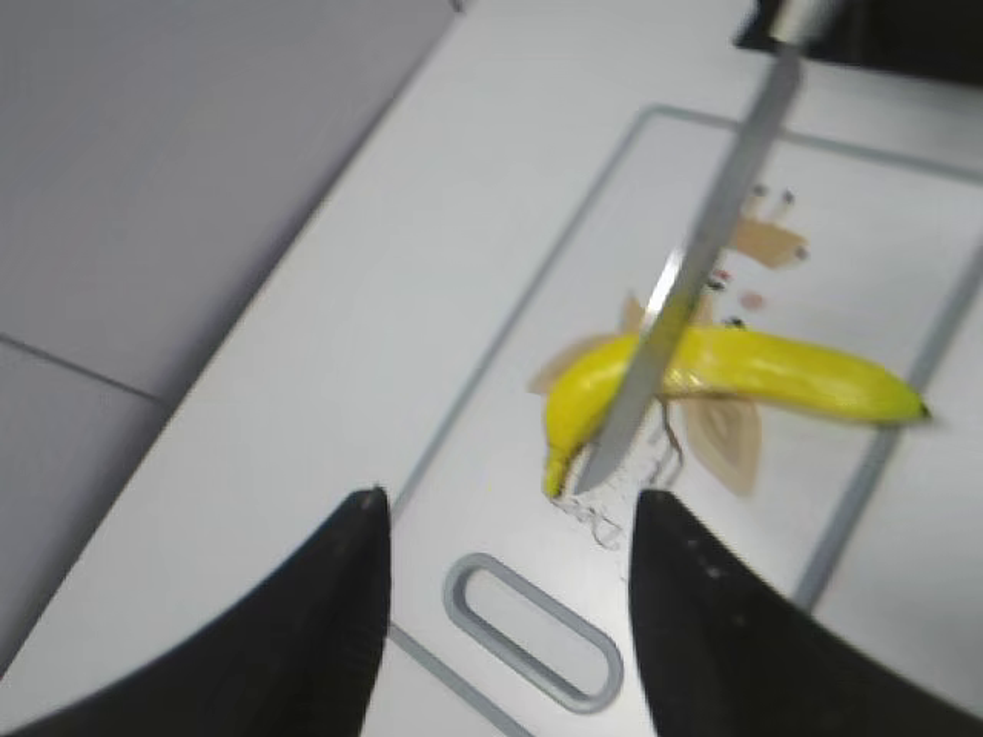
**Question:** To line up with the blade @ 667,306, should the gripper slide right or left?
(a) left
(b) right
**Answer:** (b)

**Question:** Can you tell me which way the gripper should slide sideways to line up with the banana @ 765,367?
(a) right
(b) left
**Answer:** (a)

